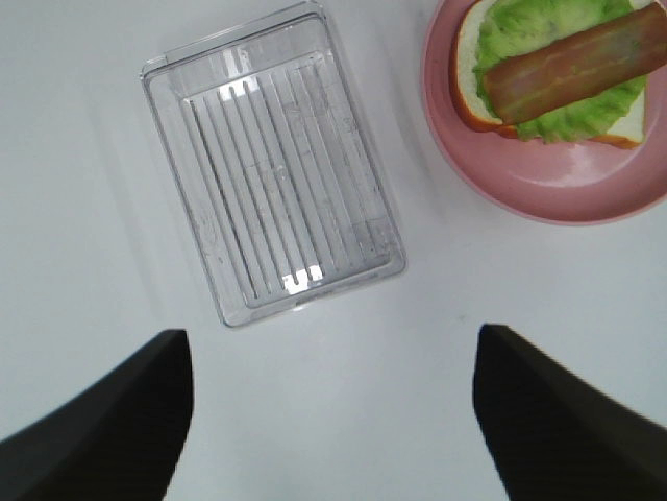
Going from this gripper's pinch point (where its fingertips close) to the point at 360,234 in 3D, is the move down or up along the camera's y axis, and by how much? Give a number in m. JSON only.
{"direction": "up", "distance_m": 0.027}

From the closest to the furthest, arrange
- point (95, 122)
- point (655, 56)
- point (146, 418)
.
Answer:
point (146, 418)
point (655, 56)
point (95, 122)

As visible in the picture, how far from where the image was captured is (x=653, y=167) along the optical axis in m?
0.37

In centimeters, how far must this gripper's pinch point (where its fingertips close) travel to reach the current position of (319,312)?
27.5

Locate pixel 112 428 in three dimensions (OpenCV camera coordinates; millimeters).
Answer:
(-34, 31, 80)

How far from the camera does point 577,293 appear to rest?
38.3cm

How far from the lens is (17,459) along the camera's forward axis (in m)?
0.07

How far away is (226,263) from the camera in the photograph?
398 mm

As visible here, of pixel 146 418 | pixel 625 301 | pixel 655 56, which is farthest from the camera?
pixel 625 301

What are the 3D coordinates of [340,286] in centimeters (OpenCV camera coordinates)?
(0.7, 4.5, 39.2)

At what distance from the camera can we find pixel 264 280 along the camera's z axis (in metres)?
0.40

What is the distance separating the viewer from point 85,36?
408 millimetres

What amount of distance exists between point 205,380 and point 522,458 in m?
0.34

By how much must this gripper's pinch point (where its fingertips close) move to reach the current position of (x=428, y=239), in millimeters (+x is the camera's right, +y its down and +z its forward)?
(74, -23, 269)

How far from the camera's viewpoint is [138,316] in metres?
0.40

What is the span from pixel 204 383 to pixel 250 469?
0.07 meters

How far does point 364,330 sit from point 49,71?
31.9 centimetres

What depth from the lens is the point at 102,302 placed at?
1.320 ft

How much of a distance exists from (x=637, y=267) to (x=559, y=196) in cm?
7.8

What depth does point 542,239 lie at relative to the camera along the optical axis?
385mm

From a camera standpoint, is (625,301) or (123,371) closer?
(123,371)

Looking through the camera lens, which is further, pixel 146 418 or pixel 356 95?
pixel 356 95

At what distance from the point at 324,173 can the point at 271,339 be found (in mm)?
134

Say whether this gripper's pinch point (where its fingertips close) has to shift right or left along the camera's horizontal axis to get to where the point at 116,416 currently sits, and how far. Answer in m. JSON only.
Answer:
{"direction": "left", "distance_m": 0.034}

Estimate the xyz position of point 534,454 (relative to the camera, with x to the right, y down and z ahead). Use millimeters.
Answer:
(36, 40, 92)

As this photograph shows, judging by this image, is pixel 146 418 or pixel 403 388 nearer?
pixel 146 418

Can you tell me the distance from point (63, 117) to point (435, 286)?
31.8 cm
